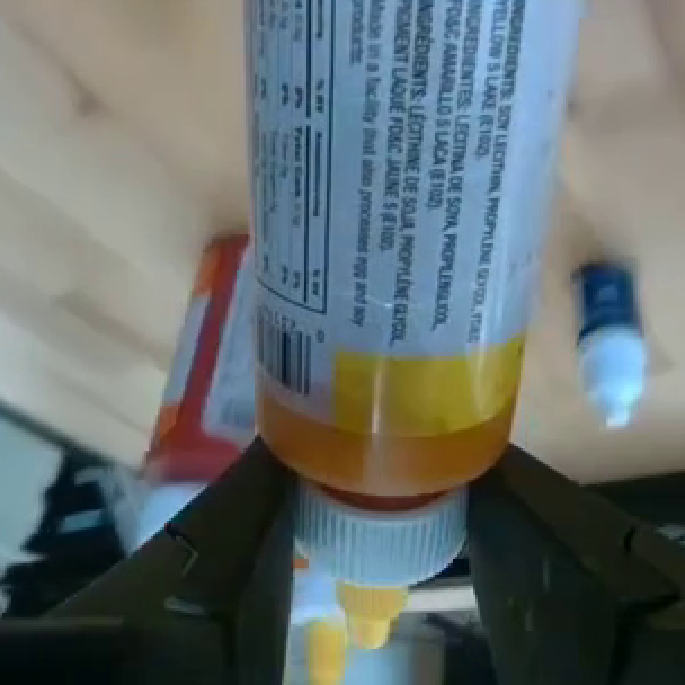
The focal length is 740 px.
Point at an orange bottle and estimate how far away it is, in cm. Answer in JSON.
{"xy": [399, 197], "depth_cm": 7.1}
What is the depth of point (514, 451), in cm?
9.9
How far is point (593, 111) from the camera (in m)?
0.171
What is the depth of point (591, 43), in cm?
15.7
